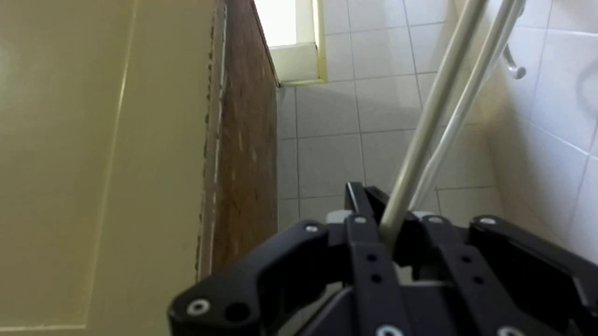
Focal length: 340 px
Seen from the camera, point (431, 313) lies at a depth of 8.5 cm.
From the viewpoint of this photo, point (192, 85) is 26.8 cm away.
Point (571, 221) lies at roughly 37.3 cm from the camera.
